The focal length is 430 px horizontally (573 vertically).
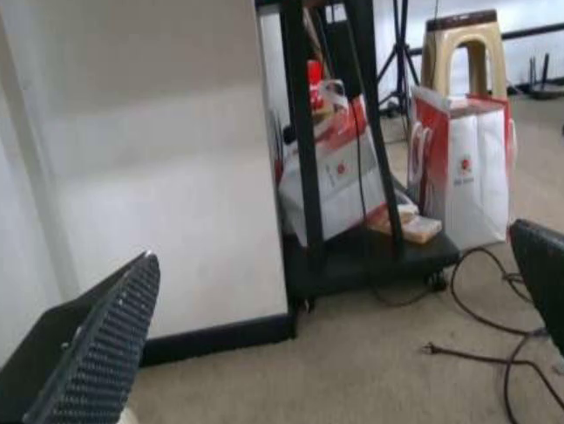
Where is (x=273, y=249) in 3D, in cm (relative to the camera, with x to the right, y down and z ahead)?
(-1.7, 6.0, 91.1)

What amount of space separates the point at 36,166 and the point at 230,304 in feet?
1.397

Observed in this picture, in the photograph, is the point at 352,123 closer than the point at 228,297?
No

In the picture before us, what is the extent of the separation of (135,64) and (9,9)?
0.234 m

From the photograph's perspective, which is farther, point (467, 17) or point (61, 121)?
point (467, 17)

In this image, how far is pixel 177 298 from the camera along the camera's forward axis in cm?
92.8

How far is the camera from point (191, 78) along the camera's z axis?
0.823 metres

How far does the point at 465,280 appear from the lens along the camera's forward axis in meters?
1.033

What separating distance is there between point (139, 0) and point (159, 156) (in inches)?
8.69

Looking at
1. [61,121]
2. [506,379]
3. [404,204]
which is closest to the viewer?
[506,379]

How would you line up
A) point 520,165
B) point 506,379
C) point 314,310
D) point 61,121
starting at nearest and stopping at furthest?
point 506,379
point 61,121
point 314,310
point 520,165

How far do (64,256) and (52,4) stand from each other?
36.0 centimetres

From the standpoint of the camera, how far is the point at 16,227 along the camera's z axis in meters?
0.881

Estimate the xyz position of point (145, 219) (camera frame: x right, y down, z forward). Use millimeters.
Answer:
(-281, 12, 884)

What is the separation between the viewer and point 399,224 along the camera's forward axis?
1.042 meters

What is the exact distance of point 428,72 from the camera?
1964mm

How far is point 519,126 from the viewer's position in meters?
2.207

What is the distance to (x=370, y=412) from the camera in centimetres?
73.9

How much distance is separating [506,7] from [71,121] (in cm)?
290.3

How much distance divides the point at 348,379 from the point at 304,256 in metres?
0.337

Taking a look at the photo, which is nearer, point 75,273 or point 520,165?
point 75,273

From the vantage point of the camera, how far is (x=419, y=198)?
126.5cm

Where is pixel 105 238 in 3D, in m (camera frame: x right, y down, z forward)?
(-0.364, 0.042, 0.891)
